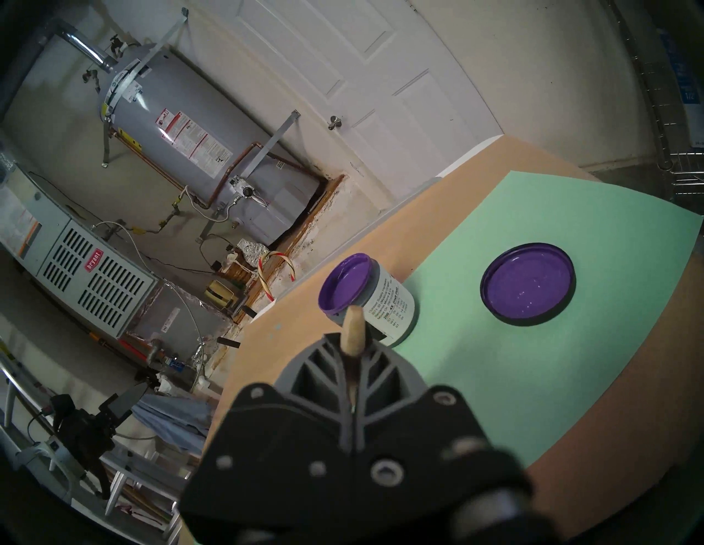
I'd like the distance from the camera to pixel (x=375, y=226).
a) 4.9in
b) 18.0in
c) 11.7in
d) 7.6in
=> b)
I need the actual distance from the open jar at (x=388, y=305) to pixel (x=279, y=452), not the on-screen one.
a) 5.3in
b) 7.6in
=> b)
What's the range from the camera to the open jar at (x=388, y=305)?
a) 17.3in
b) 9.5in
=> b)
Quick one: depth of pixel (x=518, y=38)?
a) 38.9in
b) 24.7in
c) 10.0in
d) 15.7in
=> b)
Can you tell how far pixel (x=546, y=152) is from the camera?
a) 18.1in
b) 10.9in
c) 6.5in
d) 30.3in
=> b)
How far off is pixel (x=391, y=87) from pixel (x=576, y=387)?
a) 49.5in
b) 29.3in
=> a)
